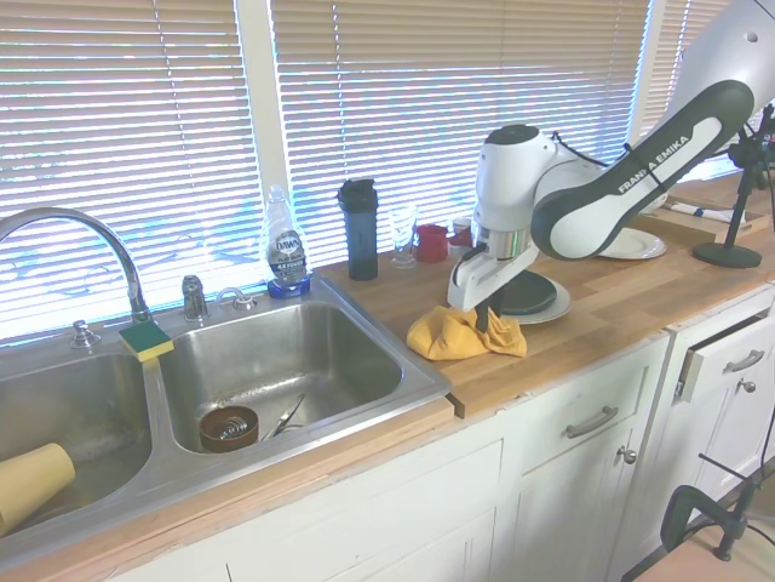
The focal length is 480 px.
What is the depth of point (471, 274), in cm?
70.1
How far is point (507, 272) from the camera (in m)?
0.779
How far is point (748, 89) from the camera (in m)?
0.487
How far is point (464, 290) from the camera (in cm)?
71.2
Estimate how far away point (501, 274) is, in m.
0.768
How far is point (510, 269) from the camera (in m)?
0.781
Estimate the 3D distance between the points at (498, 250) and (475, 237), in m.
0.041
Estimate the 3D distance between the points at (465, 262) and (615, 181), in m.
0.232
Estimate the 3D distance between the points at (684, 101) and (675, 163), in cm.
6.3
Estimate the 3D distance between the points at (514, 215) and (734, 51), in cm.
29.0
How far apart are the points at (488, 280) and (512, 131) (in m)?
0.224
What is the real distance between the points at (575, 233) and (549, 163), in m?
0.123
